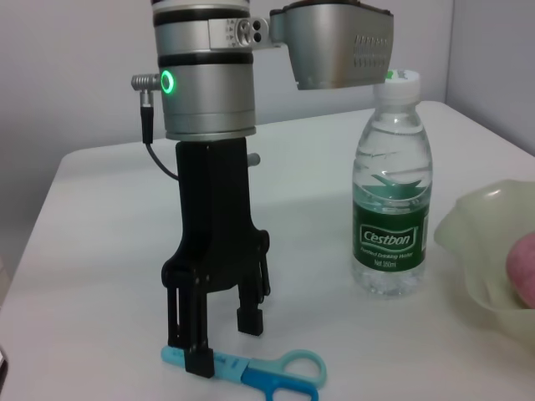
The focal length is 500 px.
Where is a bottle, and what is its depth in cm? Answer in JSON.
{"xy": [393, 167], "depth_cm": 36.6}
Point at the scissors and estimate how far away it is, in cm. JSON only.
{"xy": [262, 375], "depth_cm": 34.7}
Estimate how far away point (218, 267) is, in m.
0.307
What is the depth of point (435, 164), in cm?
63.1
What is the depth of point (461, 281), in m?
0.430
